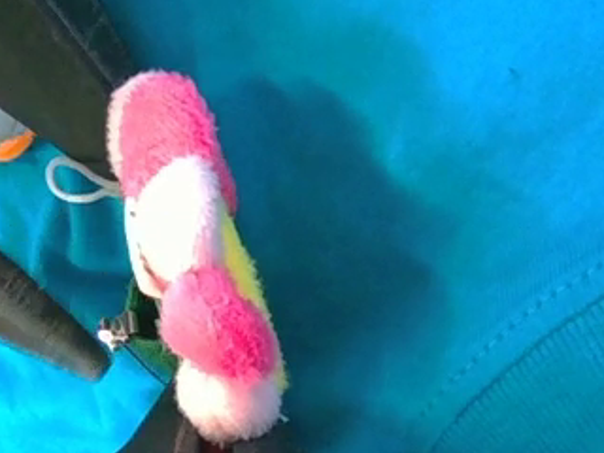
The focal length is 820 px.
### Tell me if the point at [229, 401] is nearer to the camera than 20 cm.
yes

### I'm trying to tell which is farther from the camera, the point at [412, 295] or the point at [51, 423].
the point at [51, 423]

### I'd like to know the distance between the point at [229, 401] and the point at [172, 321].
1.3 cm

